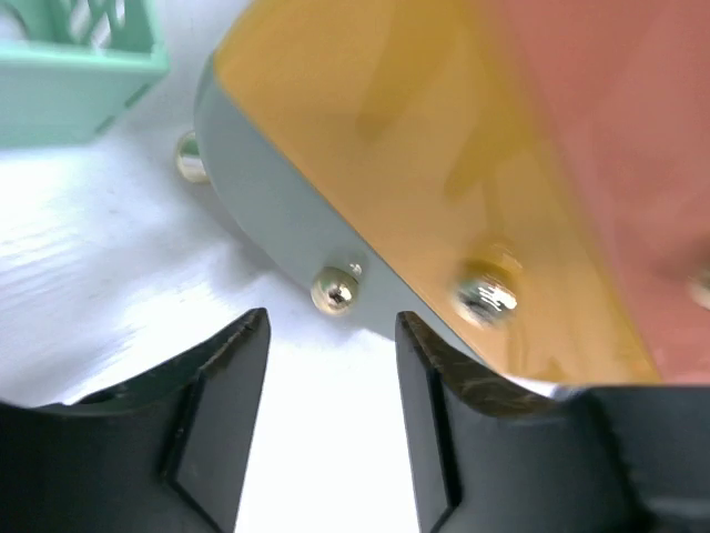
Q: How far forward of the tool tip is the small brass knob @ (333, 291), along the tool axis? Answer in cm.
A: Roughly 3.9 cm.
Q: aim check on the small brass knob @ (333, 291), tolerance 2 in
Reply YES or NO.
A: YES.
